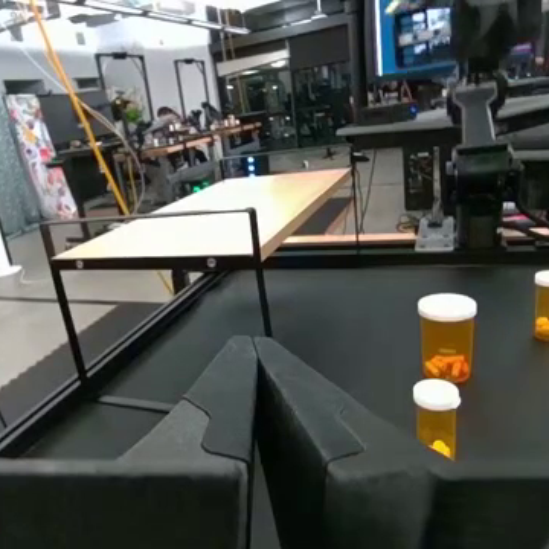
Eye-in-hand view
left or right of the gripper, the small bottle @ 435,391? Answer: right
how much do we shift the wrist sideways to center the fingers on the white cap @ 441,307
In mm, please. Answer: right: 189 mm
What is the vertical displacement of the small bottle @ 435,391 from the gripper axis in the gripper's frame in mm? Answer: down: 119 mm
